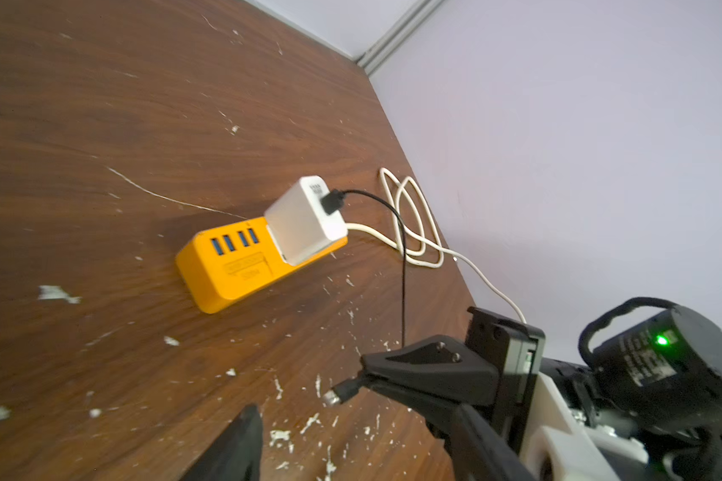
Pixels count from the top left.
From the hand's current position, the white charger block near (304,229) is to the left.
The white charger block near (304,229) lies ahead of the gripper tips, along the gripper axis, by 139 mm.
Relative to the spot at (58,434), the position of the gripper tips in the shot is higher.
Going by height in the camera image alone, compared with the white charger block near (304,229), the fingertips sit lower.
